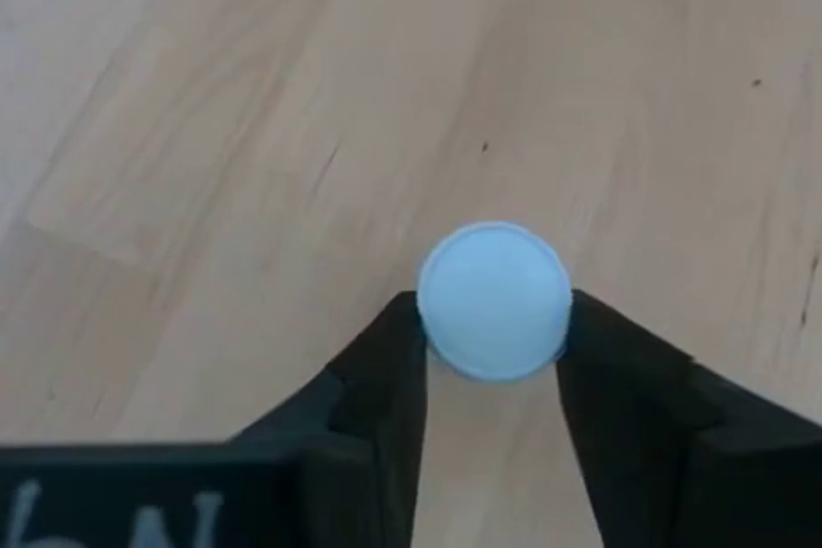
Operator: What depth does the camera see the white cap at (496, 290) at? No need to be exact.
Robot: Somewhere near 10 cm.
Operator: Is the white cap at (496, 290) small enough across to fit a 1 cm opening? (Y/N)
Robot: N
